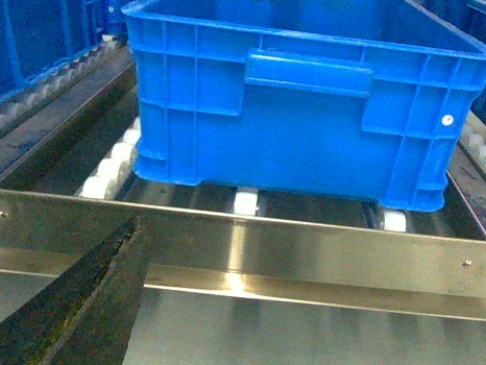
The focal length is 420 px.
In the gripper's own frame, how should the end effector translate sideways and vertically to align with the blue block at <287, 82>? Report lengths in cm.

The in-plane displacement from the gripper axis to the blue block at <287, 82> amounts to 0.6 cm to the left and 5.3 cm down.

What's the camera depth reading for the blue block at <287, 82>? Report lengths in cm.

The camera depth at the blue block at <287, 82> is 33.0 cm.

